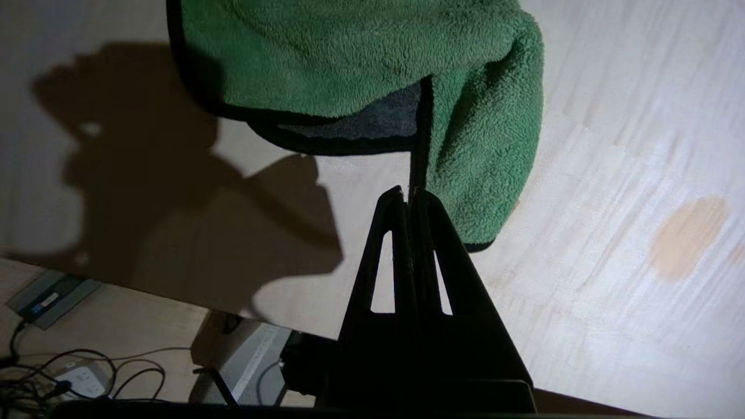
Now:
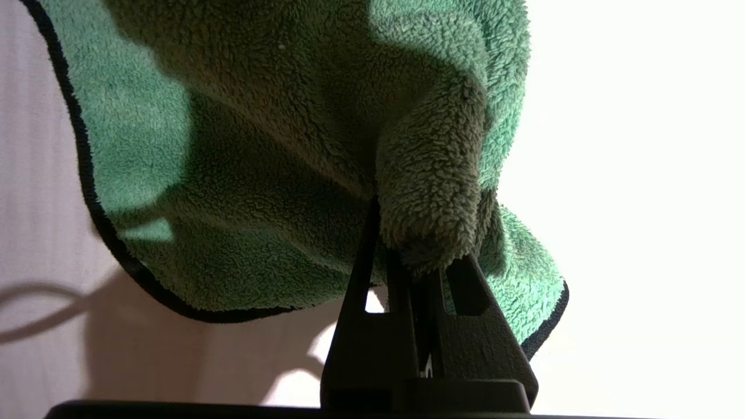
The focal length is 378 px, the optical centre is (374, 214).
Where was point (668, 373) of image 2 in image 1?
[571, 266]
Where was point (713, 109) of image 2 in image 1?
[581, 68]
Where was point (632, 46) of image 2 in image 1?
[540, 20]
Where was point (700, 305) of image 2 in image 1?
[586, 208]
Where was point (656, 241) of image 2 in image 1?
[558, 152]
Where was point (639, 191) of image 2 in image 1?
[547, 114]
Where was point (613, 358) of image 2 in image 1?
[536, 247]
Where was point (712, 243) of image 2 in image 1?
[588, 160]
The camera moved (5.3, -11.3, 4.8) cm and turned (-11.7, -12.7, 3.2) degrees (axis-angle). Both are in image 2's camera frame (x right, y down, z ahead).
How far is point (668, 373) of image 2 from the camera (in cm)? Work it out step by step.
In image 1: (571, 266)
Lens distortion: small
Without the rotation = (571, 266) rotated by (11.7, 12.7, -3.2) degrees = (693, 175)
Shift in y = 175 − 373 = -198 px
Pixels from centre = 175 − 214 = -39 px
Depth = (focal length × move down − pixels from centre × move ahead) / shift = (378 × (-11.3) − (-39) × 4.8) / (-198) = (-4271.4 − (-187.2)) / (-198) = -4084.2 / (-198) = 20.6 cm
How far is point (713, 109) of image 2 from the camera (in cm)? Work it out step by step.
In image 1: (581, 68)
Lens distortion: small
Without the rotation = (581, 68) rotated by (11.7, 12.7, -3.2) degrees = (732, -87)
Shift in y = -87 − 109 = -196 px
Pixels from centre = -87 − 214 = -301 px
Depth = (focal length × move down − pixels from centre × move ahead) / shift = (378 × (-11.3) − (-301) × 4.8) / (-196) = (-4271.4 − (-1444.8)) / (-196) = -2826.6 / (-196) = 14.4 cm
